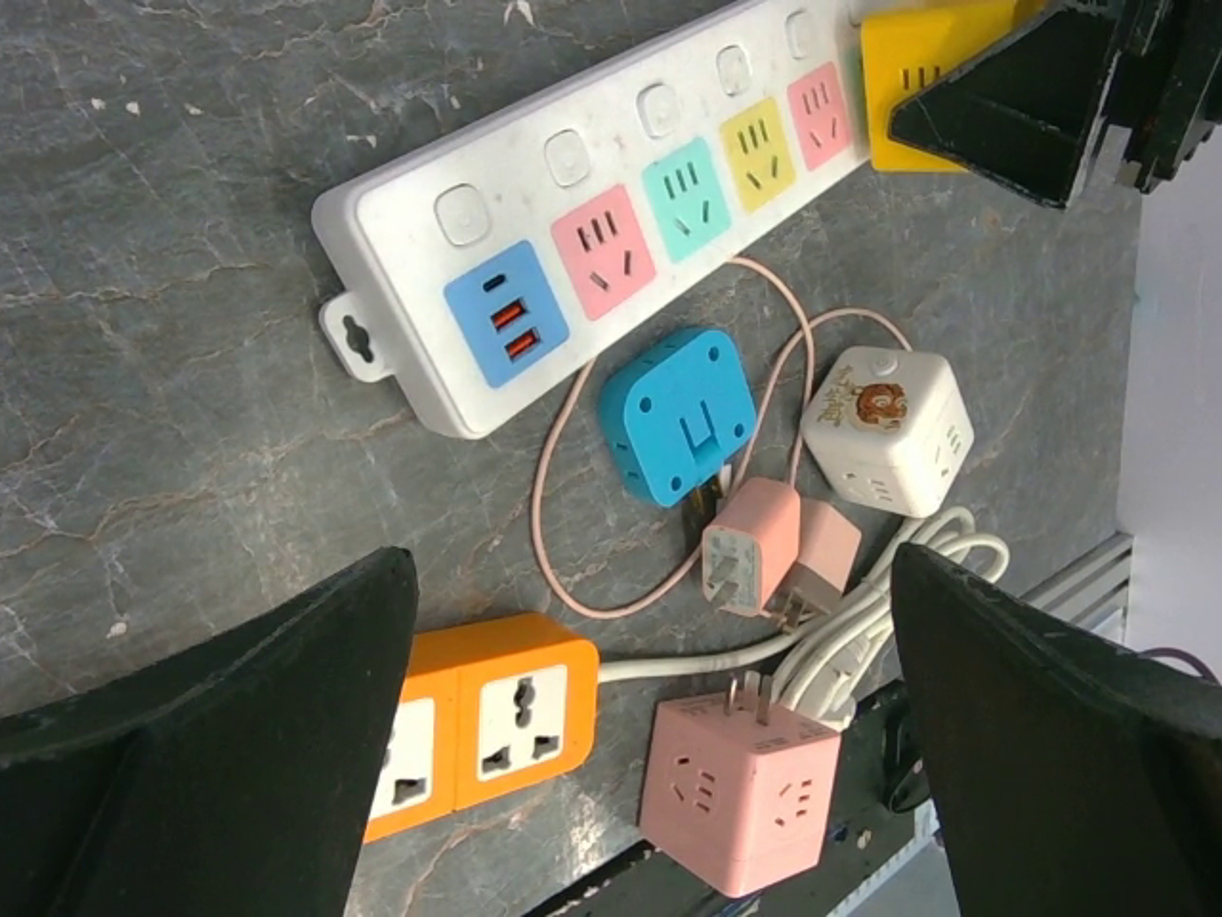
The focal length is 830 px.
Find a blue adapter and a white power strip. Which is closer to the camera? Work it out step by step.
Blue adapter: at (678, 400), depth ≈ 31.9 cm
White power strip: at (514, 243), depth ≈ 24.4 cm
Depths: 24.4 < 31.9
Closer: white power strip
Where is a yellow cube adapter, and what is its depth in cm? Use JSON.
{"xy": [942, 37], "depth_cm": 29.6}
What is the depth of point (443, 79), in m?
0.254
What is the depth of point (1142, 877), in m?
0.073
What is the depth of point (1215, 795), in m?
0.063
